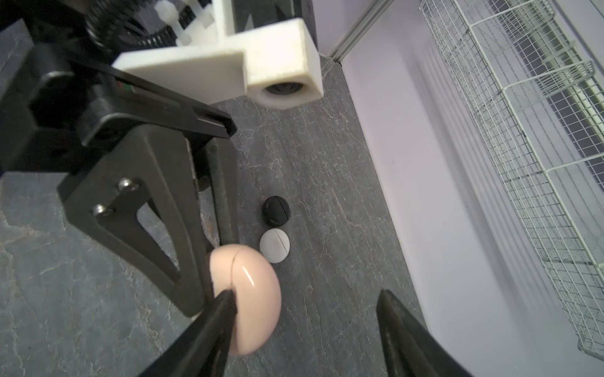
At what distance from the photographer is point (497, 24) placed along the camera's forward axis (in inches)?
16.49

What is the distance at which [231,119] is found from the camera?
0.525 feet

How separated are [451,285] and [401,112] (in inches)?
16.51

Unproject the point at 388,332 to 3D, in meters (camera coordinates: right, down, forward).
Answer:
(0.033, 0.055, 0.083)

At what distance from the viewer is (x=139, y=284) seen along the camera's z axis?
0.782ft

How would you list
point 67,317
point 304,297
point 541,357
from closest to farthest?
1. point 67,317
2. point 304,297
3. point 541,357

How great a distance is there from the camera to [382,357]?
0.399 metres

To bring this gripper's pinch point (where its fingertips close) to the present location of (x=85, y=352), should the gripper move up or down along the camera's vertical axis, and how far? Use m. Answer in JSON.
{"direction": "down", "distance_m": 0.102}

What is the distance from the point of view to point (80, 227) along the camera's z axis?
0.100 metres

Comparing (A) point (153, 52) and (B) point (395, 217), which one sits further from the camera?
(B) point (395, 217)

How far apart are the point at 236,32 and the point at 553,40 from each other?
1.771 ft

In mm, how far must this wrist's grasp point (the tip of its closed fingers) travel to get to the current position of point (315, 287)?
299

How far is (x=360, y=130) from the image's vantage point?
638 millimetres

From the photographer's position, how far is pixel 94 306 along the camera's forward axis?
21.4 cm

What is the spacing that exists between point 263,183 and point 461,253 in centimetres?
46.2

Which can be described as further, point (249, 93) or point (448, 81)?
point (448, 81)

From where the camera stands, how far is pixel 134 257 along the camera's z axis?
102mm

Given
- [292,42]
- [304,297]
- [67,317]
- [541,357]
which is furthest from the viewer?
[541,357]

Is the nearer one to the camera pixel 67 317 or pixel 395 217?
pixel 67 317

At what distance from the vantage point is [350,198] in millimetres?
502

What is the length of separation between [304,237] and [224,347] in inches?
12.17

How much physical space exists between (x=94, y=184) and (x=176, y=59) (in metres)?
0.063

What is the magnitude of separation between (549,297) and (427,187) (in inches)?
10.73

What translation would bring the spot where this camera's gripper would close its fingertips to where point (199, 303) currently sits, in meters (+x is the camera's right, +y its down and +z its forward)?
(-0.047, 0.002, 0.002)

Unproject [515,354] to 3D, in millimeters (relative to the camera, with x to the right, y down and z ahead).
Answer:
(407, 315, 410)

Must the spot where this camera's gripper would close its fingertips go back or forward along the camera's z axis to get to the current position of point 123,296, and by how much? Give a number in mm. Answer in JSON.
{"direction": "forward", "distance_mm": 134}

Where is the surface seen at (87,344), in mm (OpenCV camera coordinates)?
(-209, 147, 203)
